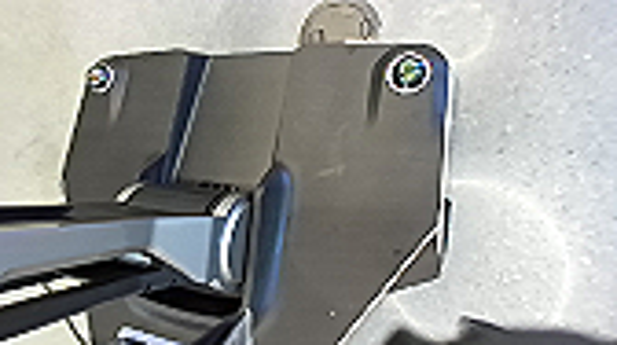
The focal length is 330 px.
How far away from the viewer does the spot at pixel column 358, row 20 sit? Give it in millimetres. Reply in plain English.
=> The estimated depth of the spot at pixel column 358, row 20 from the camera is 703 millimetres.
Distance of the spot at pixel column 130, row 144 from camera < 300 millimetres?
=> no
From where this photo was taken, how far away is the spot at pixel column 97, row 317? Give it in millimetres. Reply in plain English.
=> The photo places the spot at pixel column 97, row 317 at a depth of 513 millimetres.
